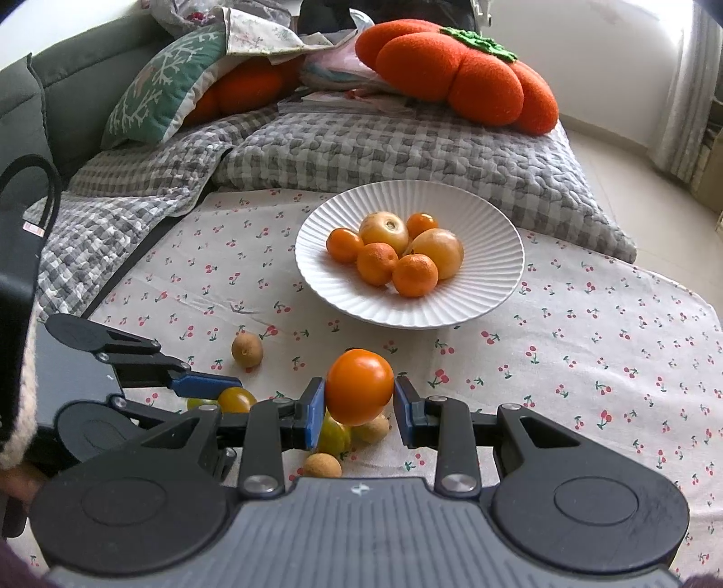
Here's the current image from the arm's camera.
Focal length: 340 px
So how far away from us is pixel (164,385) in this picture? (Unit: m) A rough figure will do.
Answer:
0.19 m from the camera.
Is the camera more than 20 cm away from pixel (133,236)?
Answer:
Yes
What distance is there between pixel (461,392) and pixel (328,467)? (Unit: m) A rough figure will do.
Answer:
I get 0.12 m.
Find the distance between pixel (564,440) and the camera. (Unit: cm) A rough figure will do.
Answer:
About 7 cm from the camera.
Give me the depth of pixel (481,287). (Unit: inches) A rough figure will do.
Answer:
Around 11 in.
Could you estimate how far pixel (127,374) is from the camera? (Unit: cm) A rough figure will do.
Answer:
It's roughly 16 cm from the lens.
